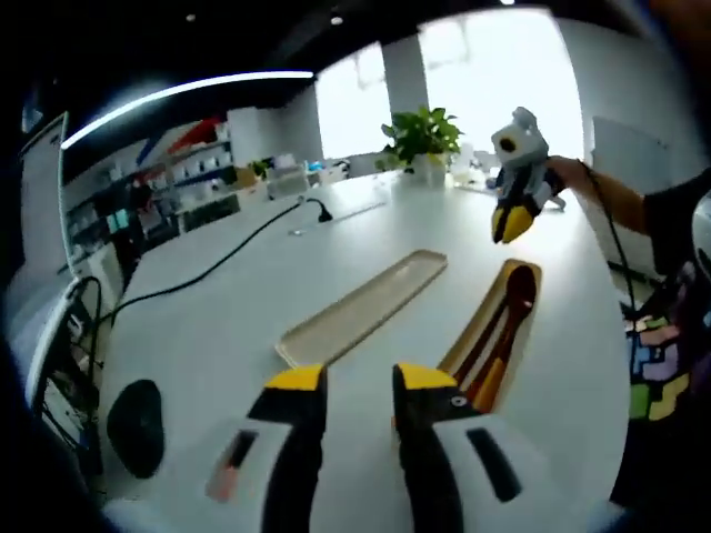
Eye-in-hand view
Query: Depth estimate for the potted plant at pixel (424, 134), please. Use mm. Digits only.
Result: 860
Query: Let me know the depth of the utensils at pixel (507, 338). Use mm. Digits only.
Result: 163
Query: How far from the camera would you say the table at pixel (201, 323) is in mm? Digits only.
Result: 228
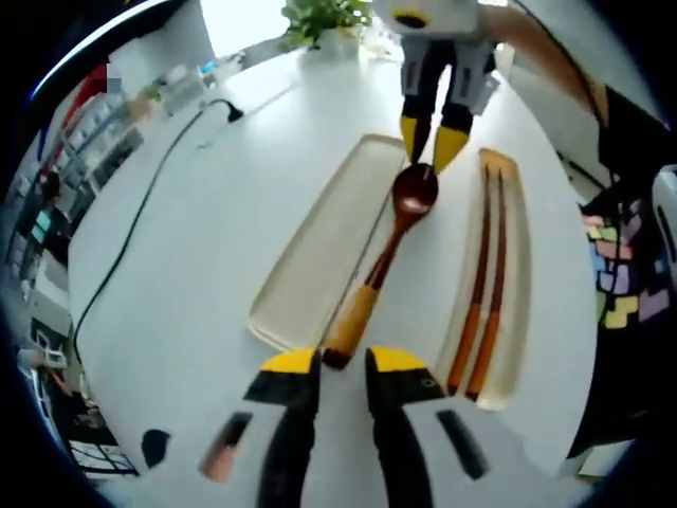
Query: Depth estimate for the bench at pixel (211, 212), please. Use mm. Digits only.
Result: 203
Query: Let me know the depth of point (508, 367). Use mm. Digits only.
Result: 104
Query: How far from the camera would you say point (217, 224) is in mm? Digits only.
Result: 192
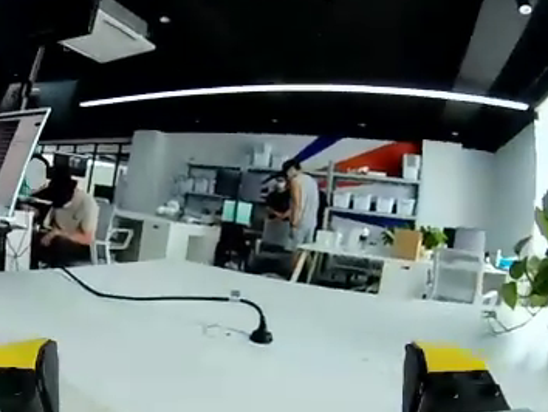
Query: Depth estimate for point (390, 99), please. Use mm. Digits only.
Result: 4143
Query: Let me know the depth of the plug at pixel (260, 332). Use mm. Digits only.
Result: 484
Query: How far from the camera would you say point (211, 353) is in mm? Digits only.
Result: 412
